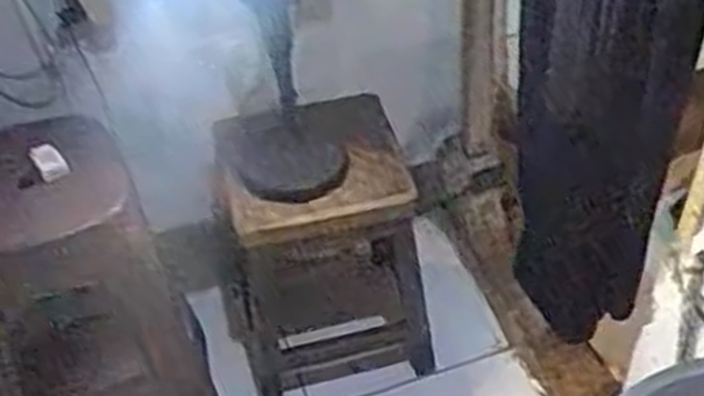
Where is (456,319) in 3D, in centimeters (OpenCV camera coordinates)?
(22.2, 25.7, 219.6)

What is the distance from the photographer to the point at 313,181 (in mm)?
1735

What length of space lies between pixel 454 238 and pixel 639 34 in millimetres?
735

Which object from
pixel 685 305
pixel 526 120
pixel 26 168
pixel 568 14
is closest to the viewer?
pixel 685 305

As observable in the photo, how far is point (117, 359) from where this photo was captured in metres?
1.886

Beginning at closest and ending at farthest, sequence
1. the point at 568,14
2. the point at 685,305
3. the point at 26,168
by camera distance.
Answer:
the point at 685,305, the point at 26,168, the point at 568,14

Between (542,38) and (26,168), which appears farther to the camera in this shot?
(542,38)

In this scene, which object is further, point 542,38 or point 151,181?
point 542,38

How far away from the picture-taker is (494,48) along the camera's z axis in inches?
86.96

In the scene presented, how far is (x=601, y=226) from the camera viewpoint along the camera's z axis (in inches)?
78.17

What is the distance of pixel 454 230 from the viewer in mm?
2278

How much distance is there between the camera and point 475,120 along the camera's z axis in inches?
89.30

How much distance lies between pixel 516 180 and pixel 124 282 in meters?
0.839

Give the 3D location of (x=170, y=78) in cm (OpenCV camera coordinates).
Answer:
(-29.1, -19.4, 173.1)

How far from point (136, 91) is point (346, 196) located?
386mm

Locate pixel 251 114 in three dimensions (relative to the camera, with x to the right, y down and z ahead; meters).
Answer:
(-0.168, -0.140, 1.789)

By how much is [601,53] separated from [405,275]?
527 mm

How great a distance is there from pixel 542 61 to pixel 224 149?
650 millimetres

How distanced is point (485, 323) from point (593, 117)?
489mm

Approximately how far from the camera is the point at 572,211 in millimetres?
2068

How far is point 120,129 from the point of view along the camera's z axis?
1754 millimetres

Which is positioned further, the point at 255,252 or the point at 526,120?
the point at 526,120

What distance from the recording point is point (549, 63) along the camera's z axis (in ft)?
6.490
